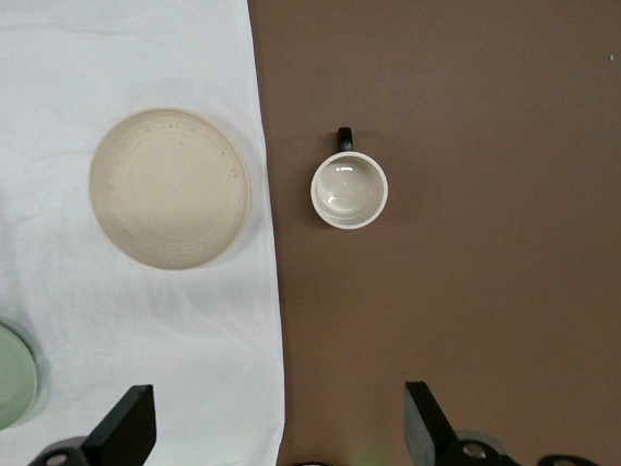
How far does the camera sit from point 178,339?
2.128ft

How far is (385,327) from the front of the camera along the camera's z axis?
25.47 inches

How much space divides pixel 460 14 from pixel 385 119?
0.542 ft

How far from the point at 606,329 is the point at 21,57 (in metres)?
0.935

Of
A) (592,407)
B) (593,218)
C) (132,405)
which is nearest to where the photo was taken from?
(132,405)

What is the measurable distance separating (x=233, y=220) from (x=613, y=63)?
1.833 ft

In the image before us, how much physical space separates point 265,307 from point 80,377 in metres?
0.322

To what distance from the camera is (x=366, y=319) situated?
2.117 feet

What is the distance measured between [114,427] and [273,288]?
20.27 inches

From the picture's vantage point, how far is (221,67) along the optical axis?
22.51 inches

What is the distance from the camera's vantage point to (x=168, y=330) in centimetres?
64.6

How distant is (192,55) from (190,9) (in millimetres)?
58

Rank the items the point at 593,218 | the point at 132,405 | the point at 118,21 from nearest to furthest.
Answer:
the point at 132,405 → the point at 118,21 → the point at 593,218

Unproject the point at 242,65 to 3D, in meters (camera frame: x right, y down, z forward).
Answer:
(-0.093, -0.227, 0.572)

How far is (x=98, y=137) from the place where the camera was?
59.2 cm

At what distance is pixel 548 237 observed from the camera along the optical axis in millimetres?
615

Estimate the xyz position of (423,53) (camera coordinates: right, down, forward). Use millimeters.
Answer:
(152, -242, 569)

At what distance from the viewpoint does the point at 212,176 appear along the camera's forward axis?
0.596 metres

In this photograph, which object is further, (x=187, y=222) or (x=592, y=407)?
(x=592, y=407)

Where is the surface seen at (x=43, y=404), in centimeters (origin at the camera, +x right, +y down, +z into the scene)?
(-43.5, 27.9, 67.6)

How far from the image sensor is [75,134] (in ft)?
1.940

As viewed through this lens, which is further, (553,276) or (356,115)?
(553,276)
